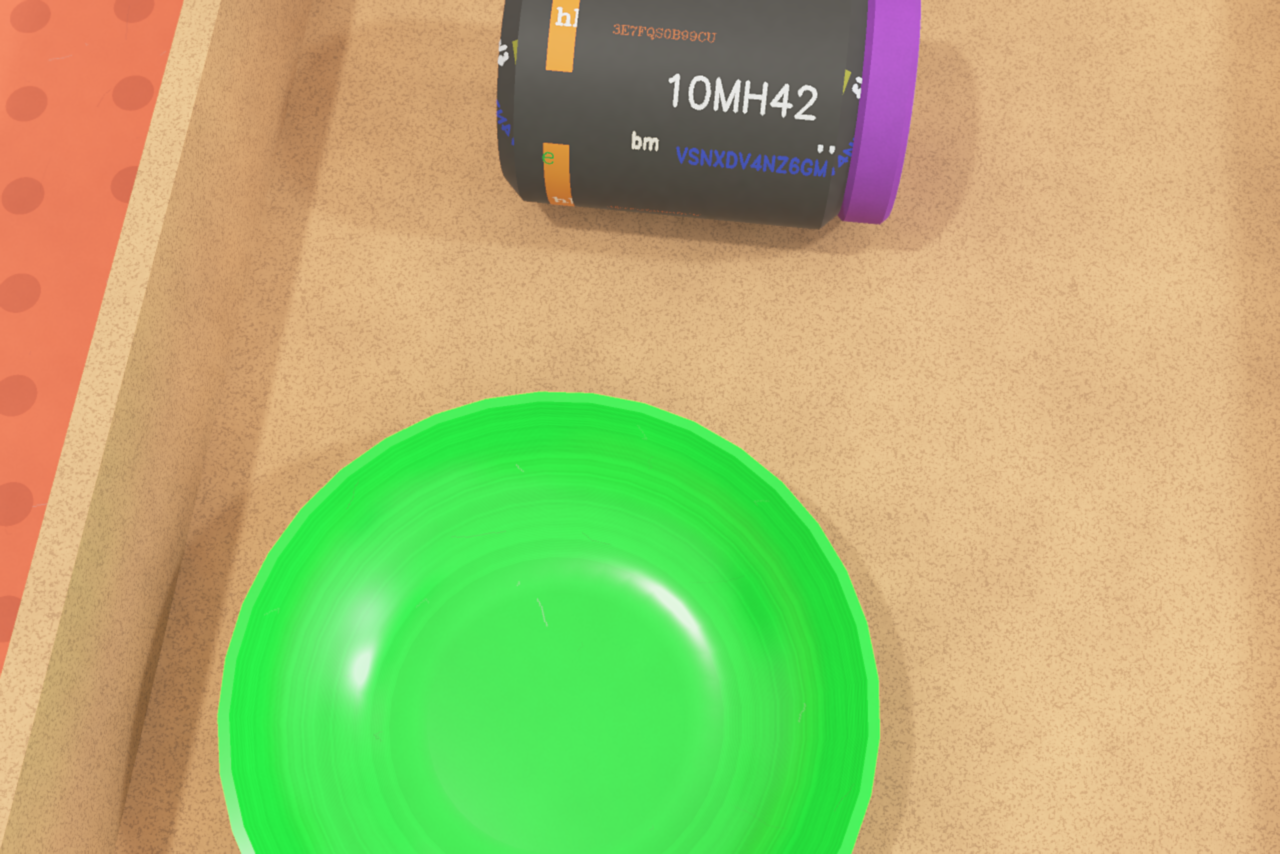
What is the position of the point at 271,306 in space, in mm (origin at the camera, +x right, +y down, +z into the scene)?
(-117, -38, 463)

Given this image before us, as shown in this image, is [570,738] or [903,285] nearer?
[570,738]

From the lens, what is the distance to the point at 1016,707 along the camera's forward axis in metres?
0.416

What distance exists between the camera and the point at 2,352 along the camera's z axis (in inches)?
18.16

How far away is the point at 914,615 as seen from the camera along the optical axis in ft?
1.397

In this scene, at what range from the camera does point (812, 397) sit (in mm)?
451

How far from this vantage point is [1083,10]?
0.501m

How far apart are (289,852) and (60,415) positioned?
163 millimetres

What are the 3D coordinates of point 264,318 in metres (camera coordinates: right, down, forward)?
(-0.119, -0.034, 0.462)

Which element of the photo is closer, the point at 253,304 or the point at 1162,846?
the point at 1162,846

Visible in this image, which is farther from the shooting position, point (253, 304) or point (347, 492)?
point (253, 304)

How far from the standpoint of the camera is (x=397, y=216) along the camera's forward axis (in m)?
0.474

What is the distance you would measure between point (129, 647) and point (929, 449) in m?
0.238

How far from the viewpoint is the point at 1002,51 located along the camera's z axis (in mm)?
495

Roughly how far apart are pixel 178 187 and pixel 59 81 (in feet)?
0.429

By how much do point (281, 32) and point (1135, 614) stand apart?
0.322m

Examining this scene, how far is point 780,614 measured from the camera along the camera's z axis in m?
0.408
